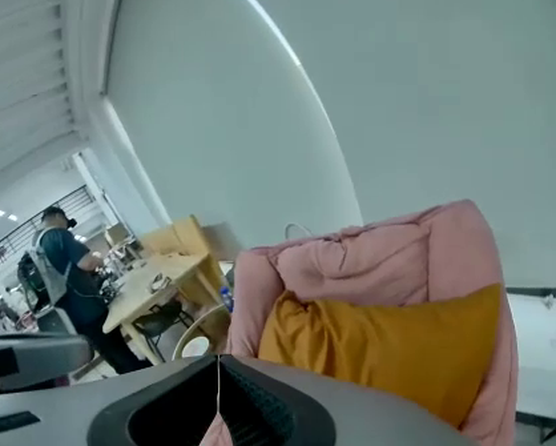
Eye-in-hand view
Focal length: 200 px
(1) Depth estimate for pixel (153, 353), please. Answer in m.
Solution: 0.967 m
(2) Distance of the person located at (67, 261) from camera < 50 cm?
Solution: No
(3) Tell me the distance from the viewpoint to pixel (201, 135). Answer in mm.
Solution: 1094 mm
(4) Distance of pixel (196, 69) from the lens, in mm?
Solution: 864 mm
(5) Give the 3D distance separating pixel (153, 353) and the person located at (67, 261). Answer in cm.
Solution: 83.6 cm
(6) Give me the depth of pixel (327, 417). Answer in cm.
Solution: 4.7 cm
